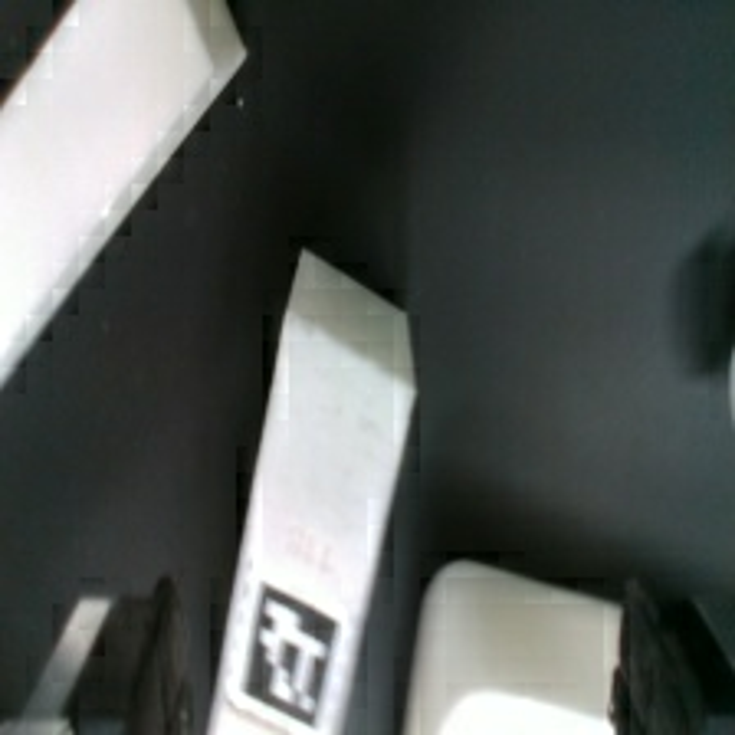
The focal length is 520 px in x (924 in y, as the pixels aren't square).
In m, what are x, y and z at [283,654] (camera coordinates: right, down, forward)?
(-0.022, 0.041, 0.130)

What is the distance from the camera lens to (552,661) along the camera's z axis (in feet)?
0.464

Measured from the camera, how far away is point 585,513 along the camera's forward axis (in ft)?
0.512

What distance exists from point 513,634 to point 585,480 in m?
0.035

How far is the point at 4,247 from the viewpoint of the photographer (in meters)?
0.115

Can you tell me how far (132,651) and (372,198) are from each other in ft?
0.285

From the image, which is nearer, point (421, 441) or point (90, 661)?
point (90, 661)

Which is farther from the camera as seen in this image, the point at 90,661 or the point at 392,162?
the point at 392,162

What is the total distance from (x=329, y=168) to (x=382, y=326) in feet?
0.090

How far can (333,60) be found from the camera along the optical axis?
0.130 m

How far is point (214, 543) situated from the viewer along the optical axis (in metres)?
0.157

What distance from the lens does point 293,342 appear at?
0.113 metres

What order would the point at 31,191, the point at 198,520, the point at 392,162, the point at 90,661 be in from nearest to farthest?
the point at 90,661 → the point at 31,191 → the point at 392,162 → the point at 198,520

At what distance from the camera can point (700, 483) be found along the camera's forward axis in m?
0.154

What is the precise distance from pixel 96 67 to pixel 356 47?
5.8 cm

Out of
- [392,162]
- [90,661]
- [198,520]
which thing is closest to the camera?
[90,661]

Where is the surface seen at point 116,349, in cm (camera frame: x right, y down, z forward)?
(-7.1, -0.2, 14.5)

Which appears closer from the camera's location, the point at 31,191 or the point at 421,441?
the point at 31,191

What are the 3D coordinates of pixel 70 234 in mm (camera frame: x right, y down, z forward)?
(-67, -16, 115)

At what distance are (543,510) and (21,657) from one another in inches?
6.54

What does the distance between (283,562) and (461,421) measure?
5.6 cm

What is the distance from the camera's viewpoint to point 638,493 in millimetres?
155

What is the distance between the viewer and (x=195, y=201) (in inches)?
5.40
